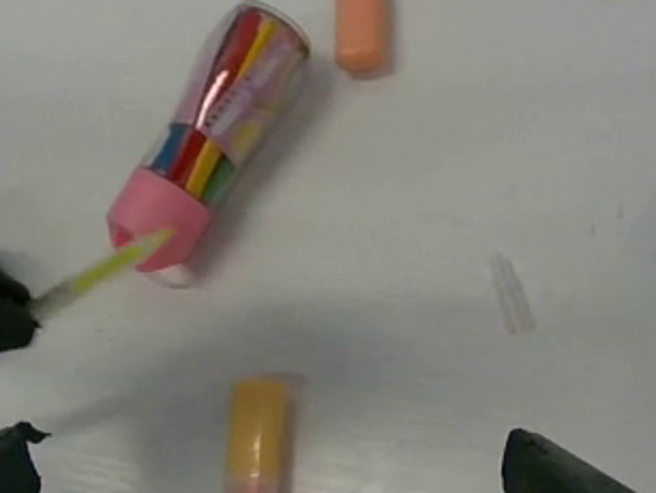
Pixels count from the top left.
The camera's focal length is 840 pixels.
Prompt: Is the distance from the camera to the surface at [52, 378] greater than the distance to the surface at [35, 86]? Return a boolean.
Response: false

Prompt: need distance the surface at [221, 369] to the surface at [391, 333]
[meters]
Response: around 0.080 m

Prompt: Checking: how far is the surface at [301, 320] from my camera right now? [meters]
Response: around 0.379 m

